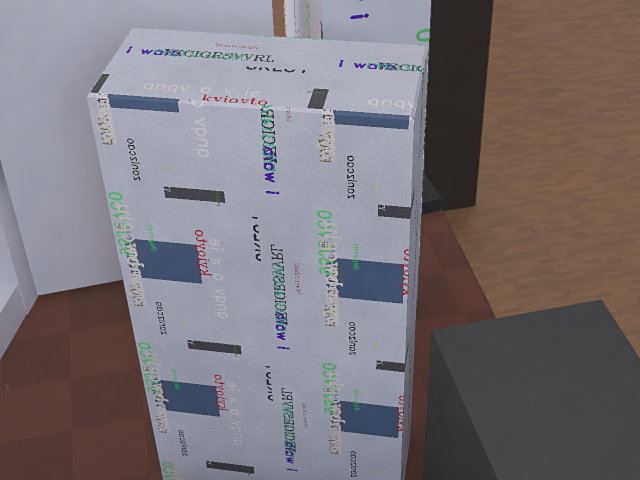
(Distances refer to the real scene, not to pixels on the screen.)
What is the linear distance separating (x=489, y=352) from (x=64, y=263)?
0.213 m

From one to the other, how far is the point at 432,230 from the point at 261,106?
23.5 centimetres

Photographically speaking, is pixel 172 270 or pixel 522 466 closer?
pixel 522 466

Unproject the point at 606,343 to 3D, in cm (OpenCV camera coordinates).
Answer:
(8.6, 3.1, 30.6)

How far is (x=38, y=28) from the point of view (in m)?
0.374

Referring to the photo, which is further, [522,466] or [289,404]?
[289,404]

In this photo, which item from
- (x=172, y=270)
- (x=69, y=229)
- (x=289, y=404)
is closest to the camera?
(x=172, y=270)

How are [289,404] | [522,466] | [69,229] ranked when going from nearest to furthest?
1. [522,466]
2. [289,404]
3. [69,229]

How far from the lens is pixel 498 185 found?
2074mm

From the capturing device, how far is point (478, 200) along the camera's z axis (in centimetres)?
203.7

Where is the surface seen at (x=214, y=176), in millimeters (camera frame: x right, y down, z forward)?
(-28, -17, 275)

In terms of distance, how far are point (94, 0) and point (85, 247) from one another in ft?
0.376

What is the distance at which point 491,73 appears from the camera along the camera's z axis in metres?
2.416

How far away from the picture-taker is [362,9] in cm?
34.8

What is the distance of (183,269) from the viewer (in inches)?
11.77

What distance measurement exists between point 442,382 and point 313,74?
0.339ft

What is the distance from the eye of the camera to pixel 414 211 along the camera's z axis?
287 millimetres

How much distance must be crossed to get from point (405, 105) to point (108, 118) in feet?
0.256

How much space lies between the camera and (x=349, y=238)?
0.920ft

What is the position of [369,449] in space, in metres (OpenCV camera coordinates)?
(0.016, 0.069, 0.336)

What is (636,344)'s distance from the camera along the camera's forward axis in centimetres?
171.8

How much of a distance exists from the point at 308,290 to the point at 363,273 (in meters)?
0.018
